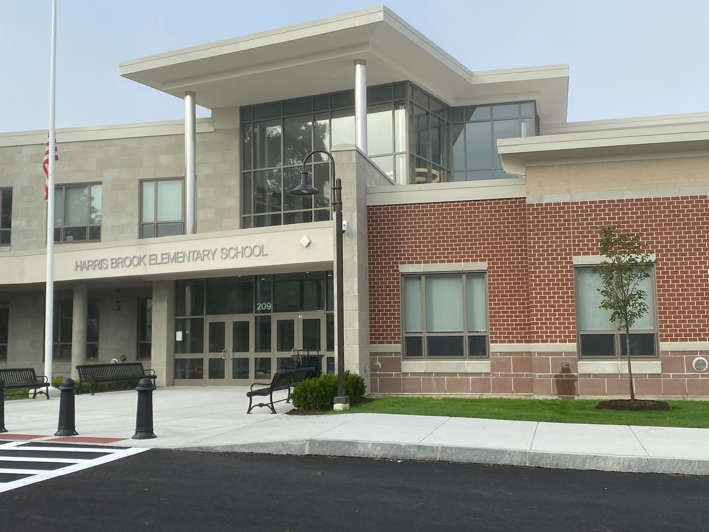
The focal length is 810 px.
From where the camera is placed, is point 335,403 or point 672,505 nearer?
point 672,505

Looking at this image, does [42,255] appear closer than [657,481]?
No

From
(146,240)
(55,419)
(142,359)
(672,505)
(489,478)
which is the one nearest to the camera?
(672,505)

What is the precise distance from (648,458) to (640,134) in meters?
9.04

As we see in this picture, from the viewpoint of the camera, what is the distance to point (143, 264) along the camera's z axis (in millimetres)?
24190

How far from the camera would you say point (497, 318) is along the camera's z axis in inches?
758

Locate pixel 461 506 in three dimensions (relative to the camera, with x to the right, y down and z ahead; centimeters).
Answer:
(113, 253, 859)

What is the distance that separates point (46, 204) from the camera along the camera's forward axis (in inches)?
1169

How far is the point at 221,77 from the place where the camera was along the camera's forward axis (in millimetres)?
25337

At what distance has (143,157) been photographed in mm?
28846

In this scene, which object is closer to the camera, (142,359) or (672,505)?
(672,505)

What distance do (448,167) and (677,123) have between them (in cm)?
818

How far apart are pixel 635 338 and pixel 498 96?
11749mm

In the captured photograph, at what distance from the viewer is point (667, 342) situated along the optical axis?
700 inches

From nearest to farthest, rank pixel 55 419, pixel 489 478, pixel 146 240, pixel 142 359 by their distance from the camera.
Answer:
pixel 489 478, pixel 55 419, pixel 146 240, pixel 142 359

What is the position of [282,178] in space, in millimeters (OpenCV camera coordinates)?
(-2402, -2943, 27212)

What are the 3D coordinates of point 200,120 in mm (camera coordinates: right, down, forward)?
(-5455, -5176, 28780)

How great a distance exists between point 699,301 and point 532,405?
450 cm

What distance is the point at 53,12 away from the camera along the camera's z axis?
24.8m

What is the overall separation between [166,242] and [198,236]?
127cm

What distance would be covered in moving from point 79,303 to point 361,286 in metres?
12.3

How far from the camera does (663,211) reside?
1809 centimetres

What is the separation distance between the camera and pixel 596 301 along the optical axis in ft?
60.0
